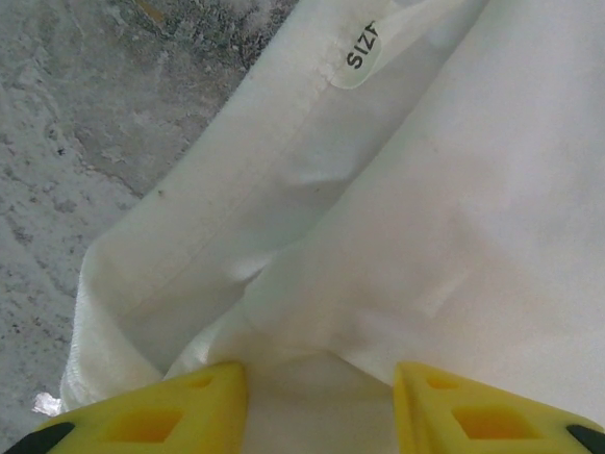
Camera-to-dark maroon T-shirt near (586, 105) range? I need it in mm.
This image doesn't seem to have a dark maroon T-shirt in it.
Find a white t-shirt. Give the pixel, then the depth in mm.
(443, 190), 94 mm
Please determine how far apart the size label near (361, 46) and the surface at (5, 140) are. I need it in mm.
Approximately 78 mm.
